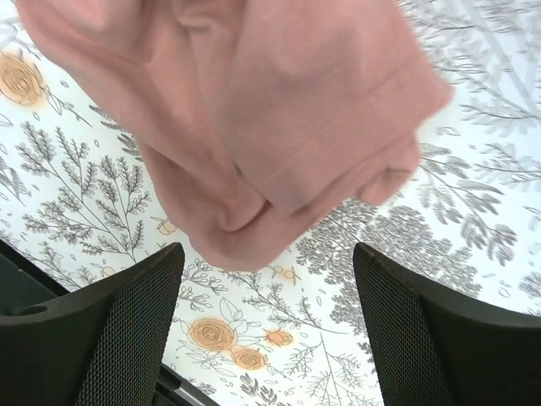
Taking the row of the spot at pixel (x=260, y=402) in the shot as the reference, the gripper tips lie above it.
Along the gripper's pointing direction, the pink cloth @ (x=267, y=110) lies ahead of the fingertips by 4 cm.
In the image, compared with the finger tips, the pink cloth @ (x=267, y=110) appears higher.
